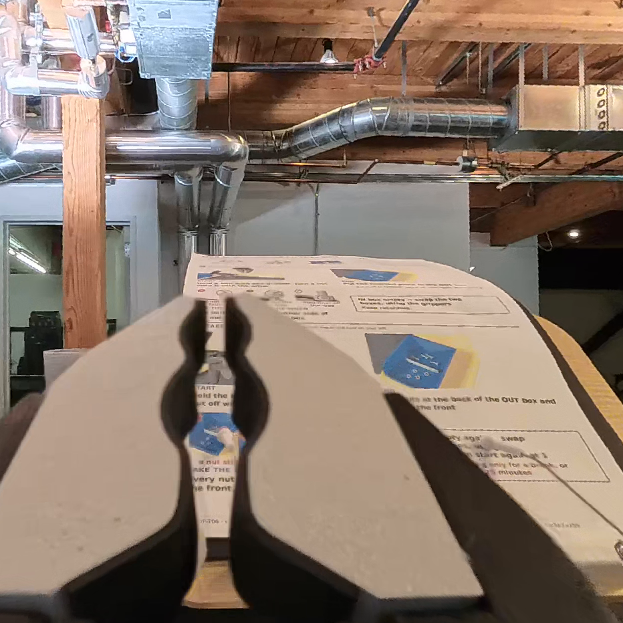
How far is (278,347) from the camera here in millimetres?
106

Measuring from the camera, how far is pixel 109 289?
3.893 metres

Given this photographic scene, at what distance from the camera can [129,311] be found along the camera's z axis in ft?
12.600

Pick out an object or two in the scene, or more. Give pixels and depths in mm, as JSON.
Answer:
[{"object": "printed instruction sheet", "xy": [478, 399], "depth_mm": 400}]

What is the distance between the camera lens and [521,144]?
141.00 inches

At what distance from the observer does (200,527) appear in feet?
0.943

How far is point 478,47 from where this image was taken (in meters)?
3.898

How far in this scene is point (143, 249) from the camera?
3.851m

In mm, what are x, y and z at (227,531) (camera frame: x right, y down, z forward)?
(-48, 123, 287)

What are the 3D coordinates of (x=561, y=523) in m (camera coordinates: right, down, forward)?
(0.138, 0.122, 0.331)

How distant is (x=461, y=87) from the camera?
4.409 meters
